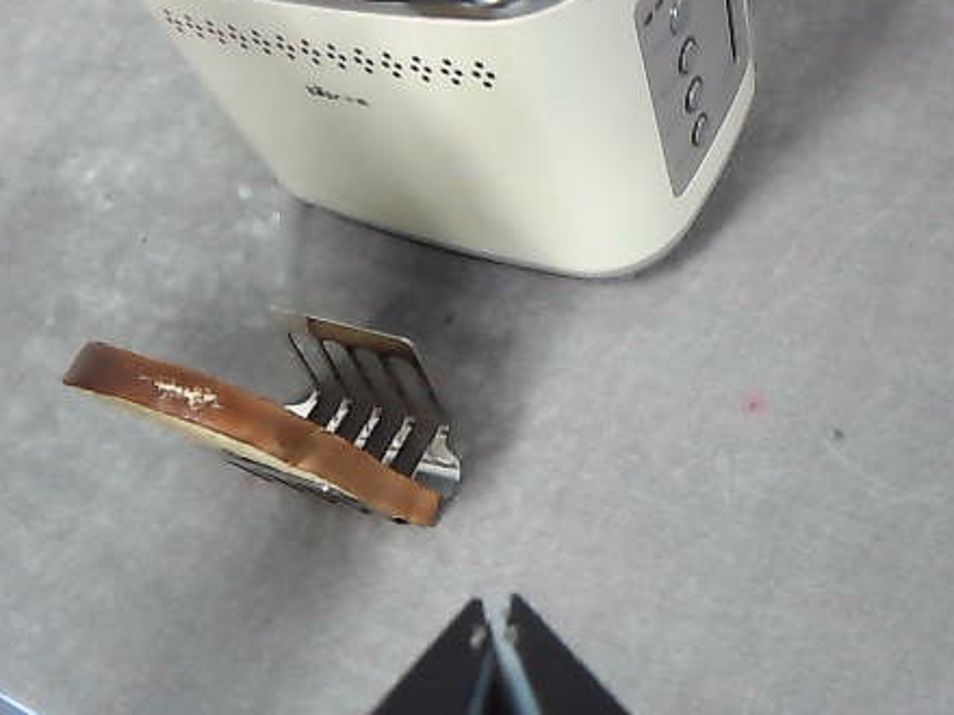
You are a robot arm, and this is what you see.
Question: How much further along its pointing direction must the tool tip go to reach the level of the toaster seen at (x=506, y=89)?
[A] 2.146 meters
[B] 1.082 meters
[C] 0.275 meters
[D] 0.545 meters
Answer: C

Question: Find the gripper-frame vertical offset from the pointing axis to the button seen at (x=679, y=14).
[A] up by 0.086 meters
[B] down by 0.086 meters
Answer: A

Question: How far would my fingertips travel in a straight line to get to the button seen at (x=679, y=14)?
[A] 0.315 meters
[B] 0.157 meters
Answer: A

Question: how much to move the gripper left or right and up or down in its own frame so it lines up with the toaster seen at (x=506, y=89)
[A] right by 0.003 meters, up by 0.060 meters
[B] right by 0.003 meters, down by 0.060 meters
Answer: A

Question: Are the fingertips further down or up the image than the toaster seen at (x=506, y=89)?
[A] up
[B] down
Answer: B

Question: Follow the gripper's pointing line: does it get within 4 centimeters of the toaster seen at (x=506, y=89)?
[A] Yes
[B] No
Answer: B

